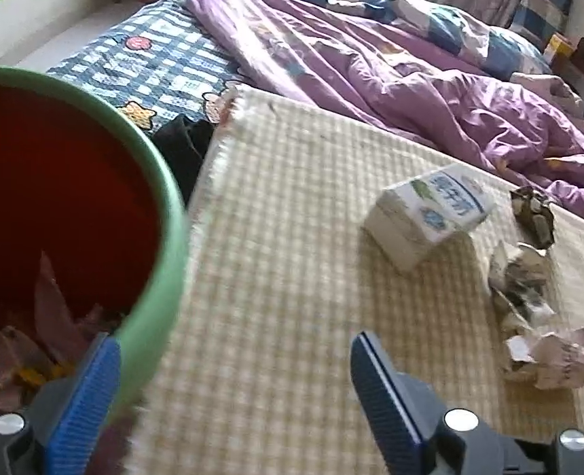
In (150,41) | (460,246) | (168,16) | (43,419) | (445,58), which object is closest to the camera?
(43,419)

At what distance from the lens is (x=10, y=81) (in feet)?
0.68

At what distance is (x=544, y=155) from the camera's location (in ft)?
3.69

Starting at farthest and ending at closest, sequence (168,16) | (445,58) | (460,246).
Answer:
(445,58) → (168,16) → (460,246)

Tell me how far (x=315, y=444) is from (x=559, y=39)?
2777 mm

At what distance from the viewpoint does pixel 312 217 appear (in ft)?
0.98

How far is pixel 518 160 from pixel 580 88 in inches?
50.42

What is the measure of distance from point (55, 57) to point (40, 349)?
78.70 inches

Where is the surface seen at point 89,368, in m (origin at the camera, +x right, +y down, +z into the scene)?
(-0.049, 0.033, 0.090)

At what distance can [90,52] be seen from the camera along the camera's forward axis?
0.92 meters

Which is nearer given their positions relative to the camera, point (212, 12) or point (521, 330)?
point (521, 330)

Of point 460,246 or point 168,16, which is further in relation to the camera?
point 168,16

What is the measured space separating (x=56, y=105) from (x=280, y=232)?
167mm

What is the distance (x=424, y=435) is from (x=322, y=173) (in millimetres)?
272

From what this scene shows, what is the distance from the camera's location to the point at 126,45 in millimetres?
991

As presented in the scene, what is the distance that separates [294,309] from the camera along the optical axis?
0.24 m

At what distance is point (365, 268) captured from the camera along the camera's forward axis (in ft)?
0.92

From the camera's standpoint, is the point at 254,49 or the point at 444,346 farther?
the point at 254,49

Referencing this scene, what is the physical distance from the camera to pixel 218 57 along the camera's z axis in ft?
3.64

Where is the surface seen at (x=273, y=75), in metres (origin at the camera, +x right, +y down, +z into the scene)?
(-0.043, -0.439, 1.072)

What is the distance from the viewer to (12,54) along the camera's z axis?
152.7cm

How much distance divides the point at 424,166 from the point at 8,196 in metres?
0.36

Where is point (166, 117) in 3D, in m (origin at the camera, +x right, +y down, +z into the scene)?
(-0.265, -0.258, 0.842)
